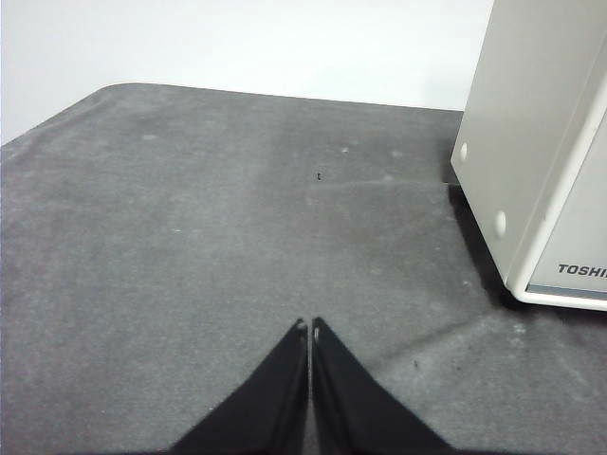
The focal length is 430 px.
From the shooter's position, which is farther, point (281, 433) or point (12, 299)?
point (12, 299)

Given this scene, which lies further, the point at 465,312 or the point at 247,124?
the point at 247,124

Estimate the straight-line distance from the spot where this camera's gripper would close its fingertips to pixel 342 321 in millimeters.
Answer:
163

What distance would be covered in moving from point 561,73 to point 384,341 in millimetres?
182

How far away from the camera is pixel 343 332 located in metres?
0.274

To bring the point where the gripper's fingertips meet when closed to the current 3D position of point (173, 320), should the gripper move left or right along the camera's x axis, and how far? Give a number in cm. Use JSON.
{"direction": "left", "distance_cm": 8.8}

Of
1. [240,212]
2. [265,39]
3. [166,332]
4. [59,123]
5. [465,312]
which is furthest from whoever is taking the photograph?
[265,39]

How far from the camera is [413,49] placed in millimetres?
632

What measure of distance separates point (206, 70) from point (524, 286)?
56.9 cm

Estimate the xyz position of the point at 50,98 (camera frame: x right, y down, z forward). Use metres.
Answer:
(-0.418, -0.209, 0.697)

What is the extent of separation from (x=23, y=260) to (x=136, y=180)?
5.31 inches

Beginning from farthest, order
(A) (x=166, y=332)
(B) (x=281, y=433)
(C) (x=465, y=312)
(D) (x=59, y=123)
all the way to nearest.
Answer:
(D) (x=59, y=123)
(C) (x=465, y=312)
(A) (x=166, y=332)
(B) (x=281, y=433)

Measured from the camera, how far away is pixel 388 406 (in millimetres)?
76

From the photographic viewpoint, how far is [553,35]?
9.65 inches

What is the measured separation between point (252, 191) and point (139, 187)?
0.349 ft

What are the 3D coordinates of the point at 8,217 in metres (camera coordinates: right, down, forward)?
(-0.249, -0.009, 0.356)

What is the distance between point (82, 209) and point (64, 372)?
177 millimetres

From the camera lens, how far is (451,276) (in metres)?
0.330

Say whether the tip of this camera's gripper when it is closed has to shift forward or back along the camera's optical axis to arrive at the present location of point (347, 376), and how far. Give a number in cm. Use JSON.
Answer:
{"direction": "back", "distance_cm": 3.7}

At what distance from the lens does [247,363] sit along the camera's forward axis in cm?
24.9

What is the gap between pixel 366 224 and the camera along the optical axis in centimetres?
38.3

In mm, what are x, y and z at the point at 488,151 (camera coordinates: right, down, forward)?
(137, -59, 332)

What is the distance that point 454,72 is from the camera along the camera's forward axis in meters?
0.645

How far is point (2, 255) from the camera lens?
0.316 m

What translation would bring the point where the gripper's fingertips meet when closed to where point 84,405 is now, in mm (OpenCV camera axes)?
(-116, 61, 98)

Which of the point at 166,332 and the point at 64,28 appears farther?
the point at 64,28

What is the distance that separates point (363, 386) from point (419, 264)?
10.50 inches
